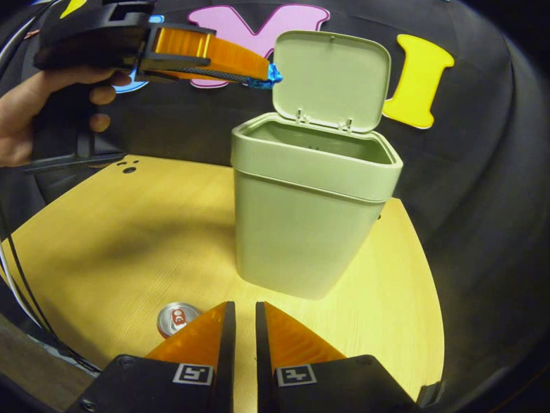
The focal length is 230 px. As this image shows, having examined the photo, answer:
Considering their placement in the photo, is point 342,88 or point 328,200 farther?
point 342,88

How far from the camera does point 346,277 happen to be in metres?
0.399

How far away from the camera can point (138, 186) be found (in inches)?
23.93

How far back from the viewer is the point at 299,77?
1.059 ft

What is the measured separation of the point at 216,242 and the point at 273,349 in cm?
38.4

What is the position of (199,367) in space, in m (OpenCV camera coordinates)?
(-0.026, 0.071, 0.062)

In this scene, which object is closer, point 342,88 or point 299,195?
point 299,195

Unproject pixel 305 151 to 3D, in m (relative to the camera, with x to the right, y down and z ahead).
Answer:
(0.030, -0.059, 0.209)

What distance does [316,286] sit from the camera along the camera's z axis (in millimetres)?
321

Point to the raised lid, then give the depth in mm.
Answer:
(332,80), 309 mm

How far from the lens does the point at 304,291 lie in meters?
0.339

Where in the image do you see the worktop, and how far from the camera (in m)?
(119, 245), 0.396 m

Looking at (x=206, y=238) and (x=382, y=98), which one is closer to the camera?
(x=382, y=98)

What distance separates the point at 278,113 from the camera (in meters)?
0.378

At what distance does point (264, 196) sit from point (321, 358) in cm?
20.2

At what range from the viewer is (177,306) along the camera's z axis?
0.214 meters

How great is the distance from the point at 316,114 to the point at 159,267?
1.397 ft

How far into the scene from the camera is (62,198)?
0.499m

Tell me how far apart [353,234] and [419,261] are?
0.348 meters
